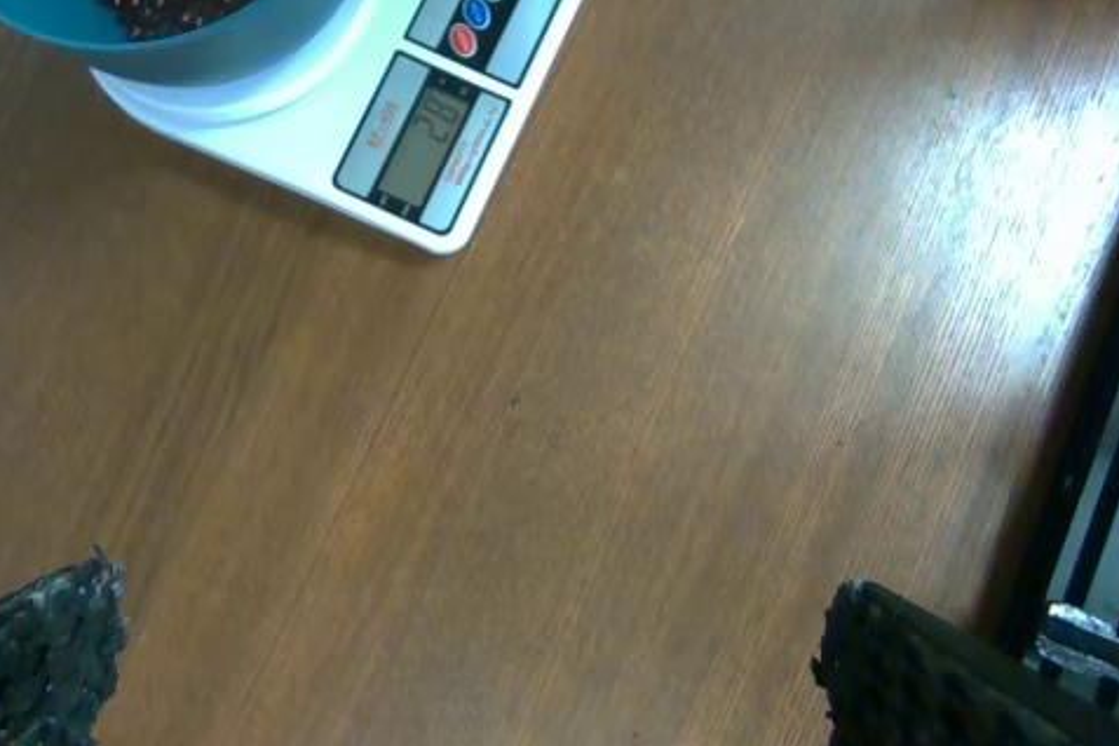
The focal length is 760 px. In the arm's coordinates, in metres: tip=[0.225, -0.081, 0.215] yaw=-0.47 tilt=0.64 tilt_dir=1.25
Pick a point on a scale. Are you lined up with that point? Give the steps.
Scale: pixel (376, 123)
Where the gripper would land, going straight down: (540, 521)
Offset right in the image: about -0.068 m
Offset up in the image: about 0.170 m
Image right, in the arm's axes = (cos(yaw), sin(yaw)) = (cos(-0.47), sin(-0.47)) = (0.892, -0.453)
Image up, in the arm's axes = (-sin(yaw), cos(yaw)) = (0.453, 0.892)
Move = offset right * image right + offset up * image up = -0.068 * (0.892, -0.453) + 0.170 * (0.453, 0.892) = (0.016, 0.182) m
Goal = tip + move = (0.225, -0.081) + (0.016, 0.182) = (0.241, 0.101) m
Distance to move = sqrt(0.016^2 + 0.182^2) = 0.183 m
Lined up (within 0.02 m)? 0.183 >= 0.02, so no
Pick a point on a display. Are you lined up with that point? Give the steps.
Display: pixel (423, 148)
Where the gripper would land, going straight down: (540, 521)
Offset right in the image: about -0.048 m
Offset up in the image: about 0.157 m
Image right, in the arm's axes = (cos(yaw), sin(yaw)) = (cos(-0.47), sin(-0.47)) = (0.892, -0.453)
Image up, in the arm's axes = (-sin(yaw), cos(yaw)) = (0.453, 0.892)
Move = offset right * image right + offset up * image up = -0.048 * (0.892, -0.453) + 0.157 * (0.453, 0.892) = (0.028, 0.162) m
Goal = tip + move = (0.225, -0.081) + (0.028, 0.162) = (0.253, 0.081) m
Distance to move = sqrt(0.028^2 + 0.162^2) = 0.164 m
Lined up (within 0.02 m)? 0.164 >= 0.02, so no
